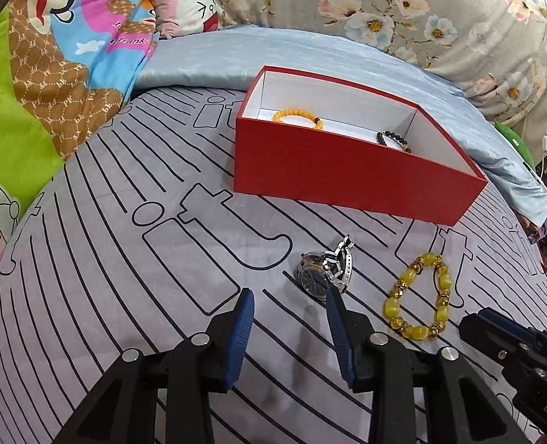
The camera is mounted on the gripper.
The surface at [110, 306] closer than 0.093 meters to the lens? no
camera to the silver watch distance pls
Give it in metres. It's about 0.142 meters away.
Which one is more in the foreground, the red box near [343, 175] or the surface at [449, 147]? The closer one is the red box near [343, 175].
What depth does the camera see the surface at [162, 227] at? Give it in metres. I'd say 0.161 meters.
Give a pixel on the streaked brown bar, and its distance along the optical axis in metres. I can't find the streaked brown bar in this picture.
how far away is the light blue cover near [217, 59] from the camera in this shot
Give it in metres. It's roughly 0.367 meters from the lens.
